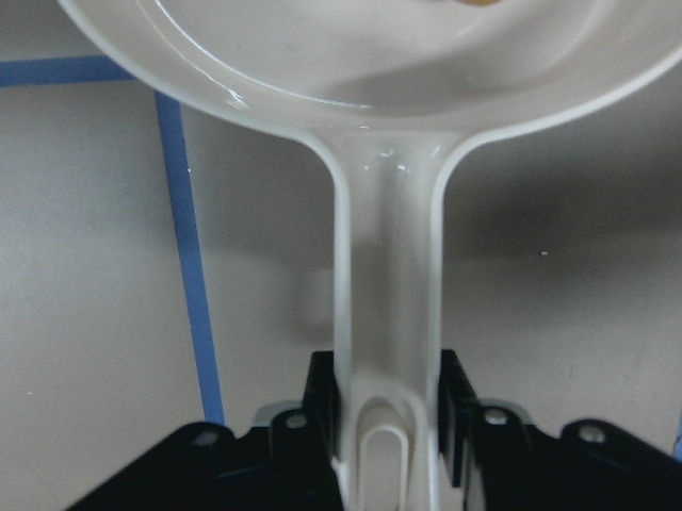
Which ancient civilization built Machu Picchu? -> The Inca
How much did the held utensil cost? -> The photo doesn't show its price, so I can't tell.
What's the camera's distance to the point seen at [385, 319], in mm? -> 153 mm from the camera.
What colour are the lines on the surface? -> Blue
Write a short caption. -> A gripper holds a pale, glossy scoop-like utensil by its handle above a flat surface marked with lines.
